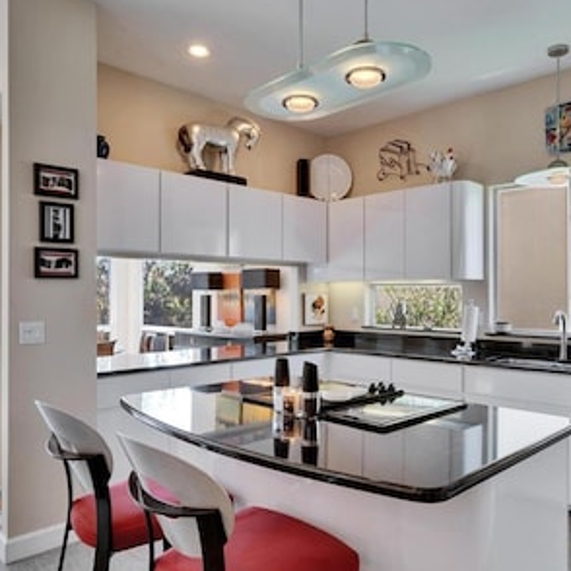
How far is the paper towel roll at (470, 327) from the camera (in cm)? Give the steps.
Edges: (473, 304), (469, 344)
Physical span ≈ 31.5 cm
Span in pixels = √((473 - 469)² + (344 - 304)²) = 40 px
Focal length ≈ 520 px
Distance from the camera = focal length × physical span / span in pixels = 520 × 31.5 / 40 = 409.5 cm
